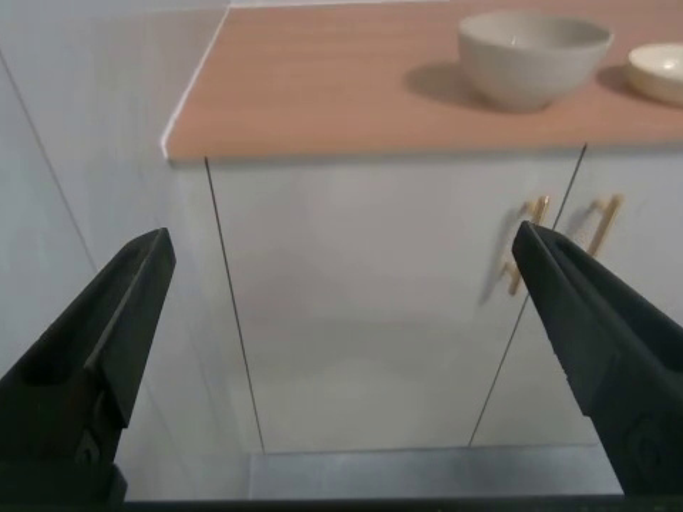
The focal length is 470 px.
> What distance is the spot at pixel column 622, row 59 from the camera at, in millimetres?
665 mm
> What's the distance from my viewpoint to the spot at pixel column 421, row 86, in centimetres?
55.7 cm
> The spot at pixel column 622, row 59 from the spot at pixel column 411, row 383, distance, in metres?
0.565 m
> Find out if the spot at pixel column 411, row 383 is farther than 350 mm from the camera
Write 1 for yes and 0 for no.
1
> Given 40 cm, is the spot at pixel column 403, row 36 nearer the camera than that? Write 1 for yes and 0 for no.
0
